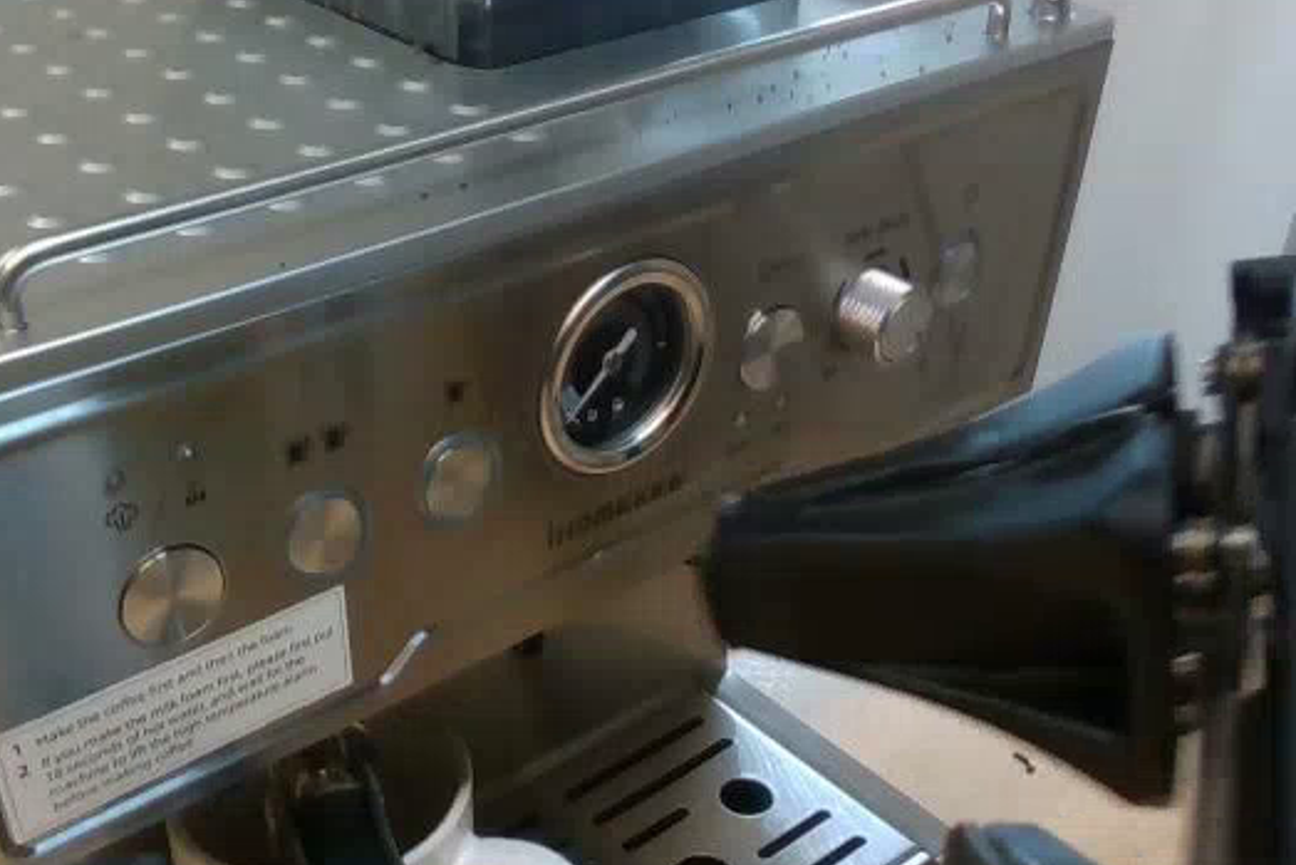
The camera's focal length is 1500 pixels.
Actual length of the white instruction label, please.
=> I'd put the white instruction label at 6.8 centimeters.
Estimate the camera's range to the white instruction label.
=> Roughly 26.3 centimeters from the viewpoint.
